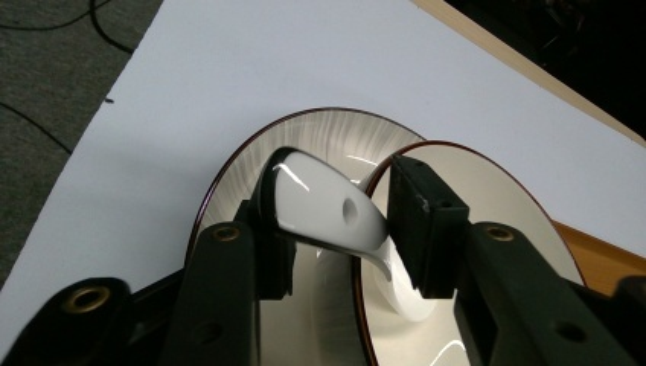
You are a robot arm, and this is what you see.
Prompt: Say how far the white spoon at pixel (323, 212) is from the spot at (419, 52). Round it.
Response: 26 cm

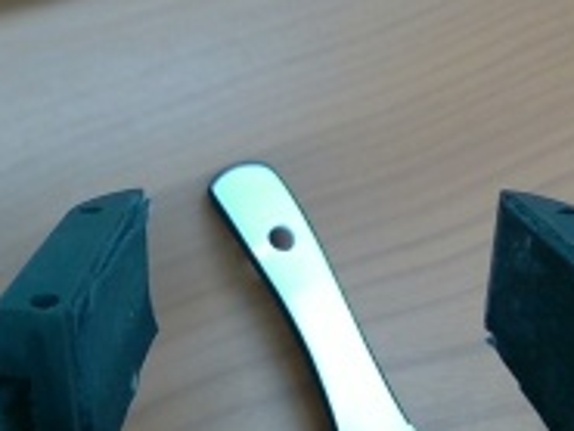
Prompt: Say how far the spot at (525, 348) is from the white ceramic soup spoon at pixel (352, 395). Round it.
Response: 6 cm

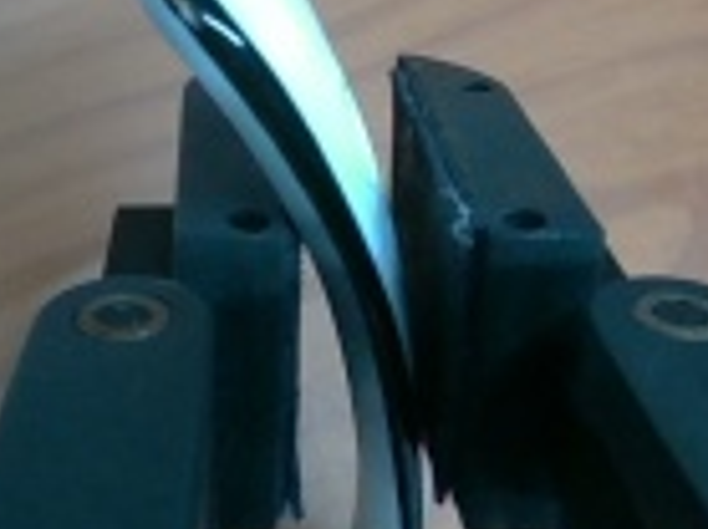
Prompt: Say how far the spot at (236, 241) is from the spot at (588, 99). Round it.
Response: 10 cm

